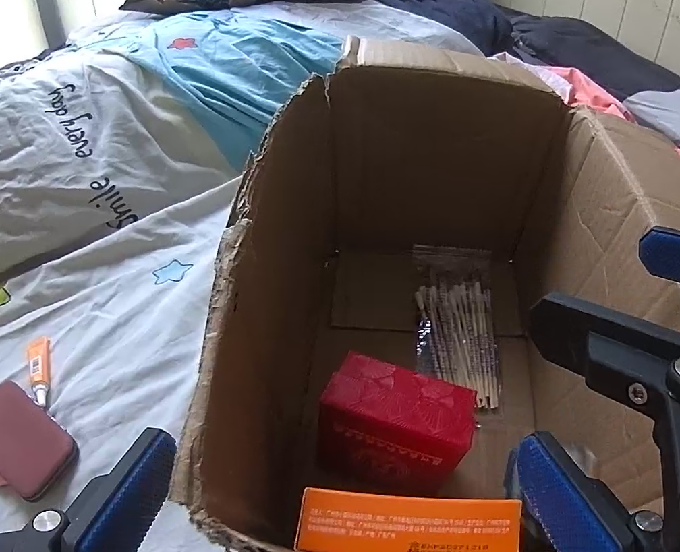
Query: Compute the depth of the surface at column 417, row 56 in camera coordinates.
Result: About 0.250 m.
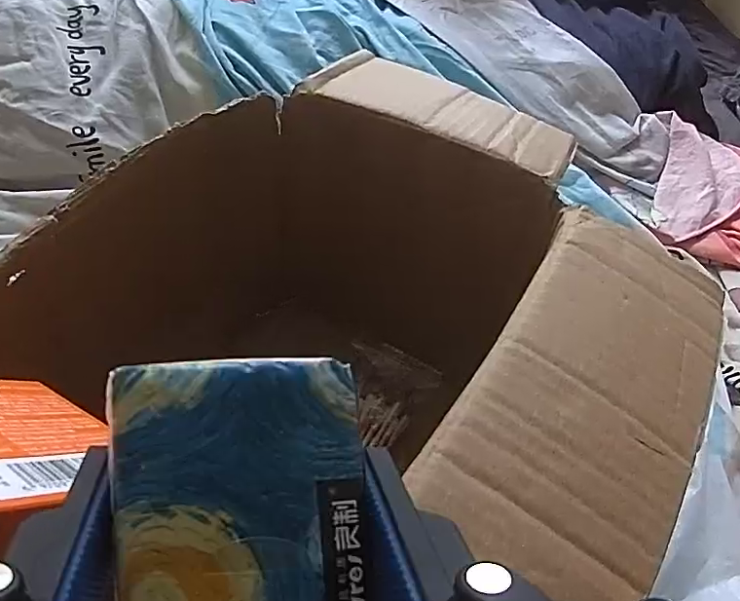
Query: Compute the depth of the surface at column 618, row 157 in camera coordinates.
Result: About 0.531 m.
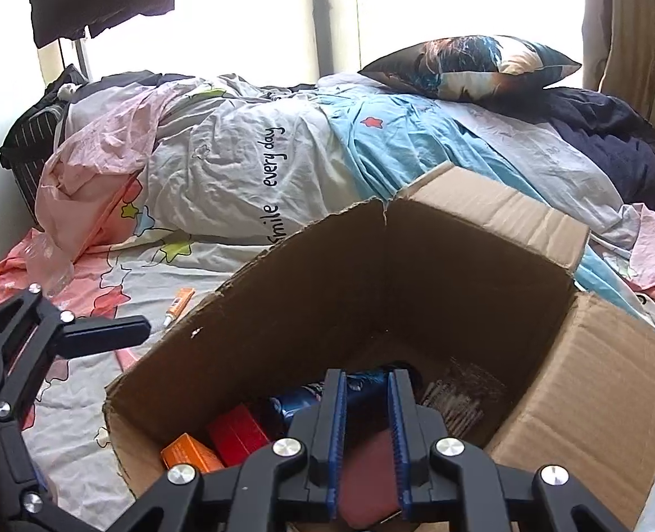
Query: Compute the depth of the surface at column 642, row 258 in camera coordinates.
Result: About 0.334 m.
